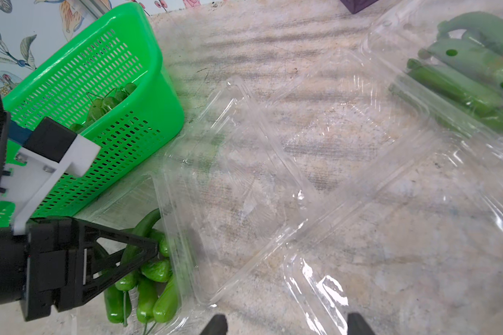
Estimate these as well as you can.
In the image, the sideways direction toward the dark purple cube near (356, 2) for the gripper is right.
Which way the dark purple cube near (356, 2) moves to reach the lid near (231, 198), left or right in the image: left.
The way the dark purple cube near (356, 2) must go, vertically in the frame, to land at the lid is down.
